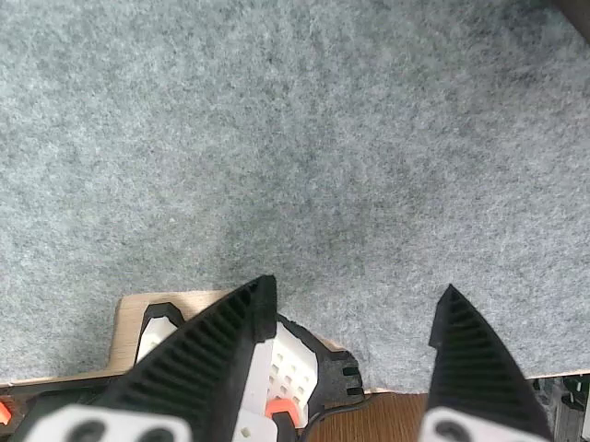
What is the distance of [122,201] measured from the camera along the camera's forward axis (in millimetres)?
202

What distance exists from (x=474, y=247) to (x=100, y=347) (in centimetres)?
22.1

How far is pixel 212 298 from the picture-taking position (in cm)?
22.8

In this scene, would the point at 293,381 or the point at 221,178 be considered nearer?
the point at 221,178

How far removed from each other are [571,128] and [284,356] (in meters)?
0.178

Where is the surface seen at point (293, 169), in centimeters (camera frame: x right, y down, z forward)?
(-0.5, -2.4, 19.1)

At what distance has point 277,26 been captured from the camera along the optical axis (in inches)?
6.43

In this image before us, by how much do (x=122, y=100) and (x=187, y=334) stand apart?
0.123 meters

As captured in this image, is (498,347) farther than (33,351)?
No

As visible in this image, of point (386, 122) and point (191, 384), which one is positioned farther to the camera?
point (386, 122)

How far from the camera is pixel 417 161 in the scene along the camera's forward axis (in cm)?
18.6

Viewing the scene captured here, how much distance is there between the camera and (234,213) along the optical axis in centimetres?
20.1

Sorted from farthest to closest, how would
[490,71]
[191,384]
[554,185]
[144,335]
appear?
[144,335], [554,185], [490,71], [191,384]

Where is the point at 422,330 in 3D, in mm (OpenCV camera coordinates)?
(65, 60, 228)

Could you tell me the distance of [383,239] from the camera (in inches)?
8.06

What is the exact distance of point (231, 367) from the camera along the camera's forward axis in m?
0.096

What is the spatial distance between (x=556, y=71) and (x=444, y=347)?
131 mm

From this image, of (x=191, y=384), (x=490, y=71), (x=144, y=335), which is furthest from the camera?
(x=144, y=335)

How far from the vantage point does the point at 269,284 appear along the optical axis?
12.7 centimetres

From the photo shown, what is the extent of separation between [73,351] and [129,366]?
34 mm

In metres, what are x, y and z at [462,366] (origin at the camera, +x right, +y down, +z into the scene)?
(0.034, 0.032, 0.091)

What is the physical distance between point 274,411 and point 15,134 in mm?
196

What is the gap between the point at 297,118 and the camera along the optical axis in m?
0.180
